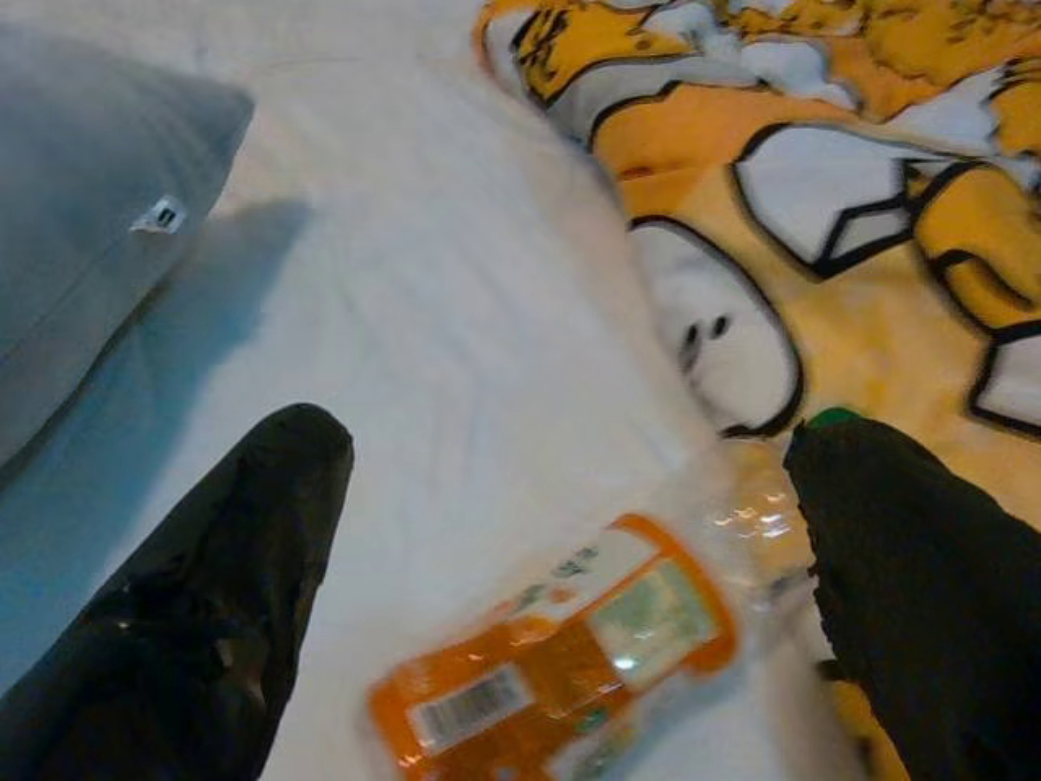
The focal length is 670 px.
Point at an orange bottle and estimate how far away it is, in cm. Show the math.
Position in the image: (563, 676)
Edges: (508, 602), (595, 732)
Apparent size = sqrt((595 - 508)^2 + (732 - 602)^2) = 156 px
Physical size: about 3.9 cm
Distance = focal length * physical size / apparent size = 670 * 3.9 / 156 = 16.8 cm
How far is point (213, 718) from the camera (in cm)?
6.0
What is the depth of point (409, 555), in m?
0.245
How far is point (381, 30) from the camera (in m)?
0.573
